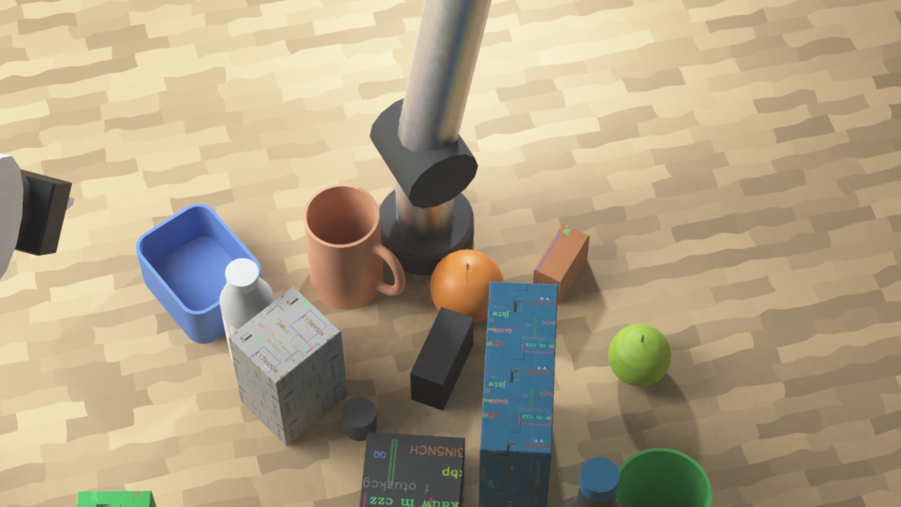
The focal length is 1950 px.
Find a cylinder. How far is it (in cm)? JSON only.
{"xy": [359, 418], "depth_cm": 183.4}
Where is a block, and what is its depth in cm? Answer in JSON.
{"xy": [442, 358], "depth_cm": 184.1}
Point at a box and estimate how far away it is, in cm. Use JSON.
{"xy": [289, 365], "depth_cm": 175.3}
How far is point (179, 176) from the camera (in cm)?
201.6
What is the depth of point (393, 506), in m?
1.777
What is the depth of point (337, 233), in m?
1.939
